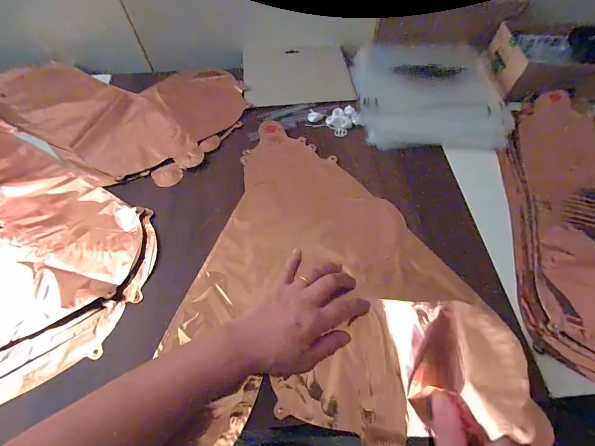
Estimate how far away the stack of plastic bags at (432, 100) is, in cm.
50.3
